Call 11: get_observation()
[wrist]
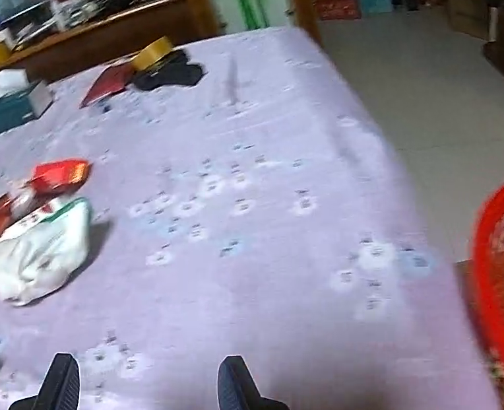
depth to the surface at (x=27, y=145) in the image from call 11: 546 millimetres.
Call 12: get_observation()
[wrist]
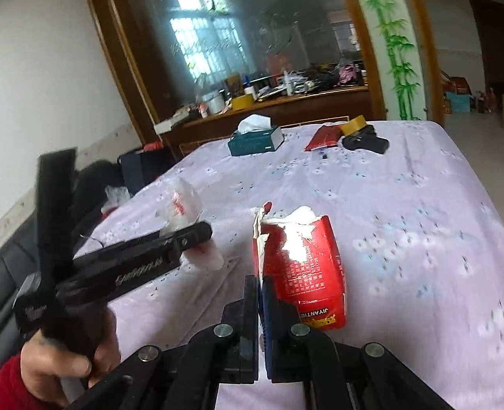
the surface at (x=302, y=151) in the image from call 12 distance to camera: 595 millimetres.
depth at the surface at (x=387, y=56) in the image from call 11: 2684 millimetres.
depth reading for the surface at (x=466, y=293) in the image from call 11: 213 millimetres.
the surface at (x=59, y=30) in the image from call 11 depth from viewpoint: 918 millimetres.
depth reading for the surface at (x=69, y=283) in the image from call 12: 97 millimetres.
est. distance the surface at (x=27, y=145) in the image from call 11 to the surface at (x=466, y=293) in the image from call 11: 590 millimetres.
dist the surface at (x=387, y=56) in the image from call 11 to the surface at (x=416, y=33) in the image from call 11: 664 millimetres.
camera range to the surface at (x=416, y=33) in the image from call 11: 3018 millimetres.
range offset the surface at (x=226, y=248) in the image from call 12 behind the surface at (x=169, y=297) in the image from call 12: 56 millimetres.
